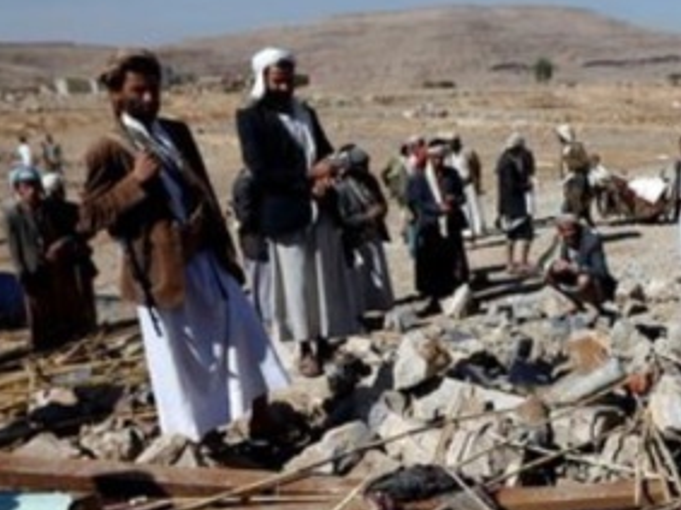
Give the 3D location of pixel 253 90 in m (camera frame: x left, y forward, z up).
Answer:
(0.42, 5.01, 0.82)

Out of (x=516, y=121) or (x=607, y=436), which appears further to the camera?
(x=516, y=121)

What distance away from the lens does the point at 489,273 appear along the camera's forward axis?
10919 millimetres

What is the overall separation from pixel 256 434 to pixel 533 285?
6083 millimetres

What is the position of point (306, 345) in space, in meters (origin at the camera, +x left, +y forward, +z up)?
(0.19, 5.56, -0.52)

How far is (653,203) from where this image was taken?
14615mm

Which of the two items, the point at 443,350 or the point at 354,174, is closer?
the point at 443,350

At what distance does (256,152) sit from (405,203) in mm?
4900

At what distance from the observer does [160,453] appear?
401cm

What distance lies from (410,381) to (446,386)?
0.31 meters

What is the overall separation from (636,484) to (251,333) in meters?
1.79

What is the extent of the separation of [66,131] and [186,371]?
34232 mm

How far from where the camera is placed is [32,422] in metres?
5.07

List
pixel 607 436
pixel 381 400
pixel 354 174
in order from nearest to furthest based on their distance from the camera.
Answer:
pixel 607 436
pixel 381 400
pixel 354 174

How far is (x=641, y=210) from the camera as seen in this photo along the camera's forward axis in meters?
14.7

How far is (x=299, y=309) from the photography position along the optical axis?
17.8 ft

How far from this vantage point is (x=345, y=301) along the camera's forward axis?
5608 mm

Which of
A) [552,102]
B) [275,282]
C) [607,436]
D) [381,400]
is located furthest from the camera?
[552,102]

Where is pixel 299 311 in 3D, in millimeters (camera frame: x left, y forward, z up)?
(220, 5428, -316)

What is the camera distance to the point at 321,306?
5.49m

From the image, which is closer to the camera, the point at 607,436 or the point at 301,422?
the point at 607,436

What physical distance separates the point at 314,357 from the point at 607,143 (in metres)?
25.8

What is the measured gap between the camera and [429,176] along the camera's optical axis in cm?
935
